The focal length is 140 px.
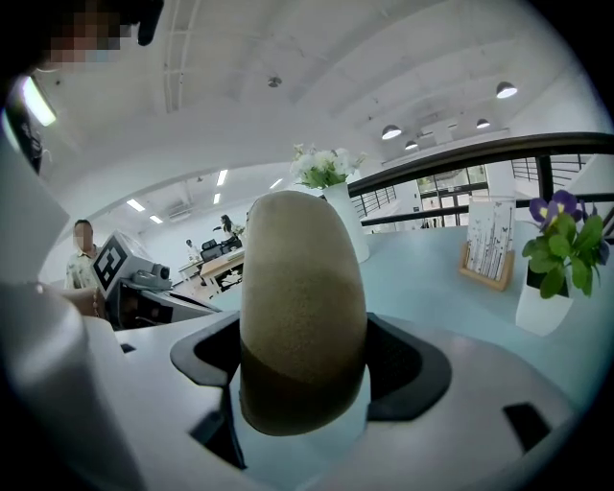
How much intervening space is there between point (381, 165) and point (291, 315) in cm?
644.6

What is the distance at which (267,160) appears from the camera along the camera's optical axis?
259.3cm

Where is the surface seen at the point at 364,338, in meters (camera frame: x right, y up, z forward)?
(0.041, -0.067, 0.089)

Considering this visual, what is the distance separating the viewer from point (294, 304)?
79 millimetres

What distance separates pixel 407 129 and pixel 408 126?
0.561 feet

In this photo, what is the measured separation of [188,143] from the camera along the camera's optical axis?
66.18 inches

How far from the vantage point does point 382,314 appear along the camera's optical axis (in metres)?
0.21

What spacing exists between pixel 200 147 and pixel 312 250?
9.651 feet

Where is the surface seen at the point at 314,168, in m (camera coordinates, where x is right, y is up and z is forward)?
(0.019, 0.190, 0.339)

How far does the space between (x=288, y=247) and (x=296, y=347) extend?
59 millimetres

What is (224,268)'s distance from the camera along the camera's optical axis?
137.3cm

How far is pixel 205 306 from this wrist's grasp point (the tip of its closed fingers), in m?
0.12

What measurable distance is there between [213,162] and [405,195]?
6.69 m

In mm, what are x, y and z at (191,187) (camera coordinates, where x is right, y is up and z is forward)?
(-3506, 1727, 3572)

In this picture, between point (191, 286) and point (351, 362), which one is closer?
point (351, 362)

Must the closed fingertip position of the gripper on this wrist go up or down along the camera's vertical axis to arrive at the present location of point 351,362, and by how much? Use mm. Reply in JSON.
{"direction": "down", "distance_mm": 25}

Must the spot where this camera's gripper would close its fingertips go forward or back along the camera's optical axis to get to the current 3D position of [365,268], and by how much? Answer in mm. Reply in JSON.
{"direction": "forward", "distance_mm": 268}

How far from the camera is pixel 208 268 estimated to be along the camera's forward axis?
1.54 meters

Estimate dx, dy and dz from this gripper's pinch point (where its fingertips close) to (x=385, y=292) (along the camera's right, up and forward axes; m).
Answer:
(0.164, -0.043, 0.156)

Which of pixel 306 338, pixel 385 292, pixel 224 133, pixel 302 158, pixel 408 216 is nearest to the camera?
pixel 306 338

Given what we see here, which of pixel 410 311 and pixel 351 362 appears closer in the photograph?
pixel 351 362

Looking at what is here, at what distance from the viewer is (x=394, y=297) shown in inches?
9.28

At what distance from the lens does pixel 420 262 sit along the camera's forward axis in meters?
0.30

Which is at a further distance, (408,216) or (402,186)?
(402,186)

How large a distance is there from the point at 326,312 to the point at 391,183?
2.311ft

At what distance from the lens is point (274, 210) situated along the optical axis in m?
0.10

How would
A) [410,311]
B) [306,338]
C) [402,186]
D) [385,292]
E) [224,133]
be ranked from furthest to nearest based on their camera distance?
[402,186] > [224,133] > [385,292] > [410,311] > [306,338]
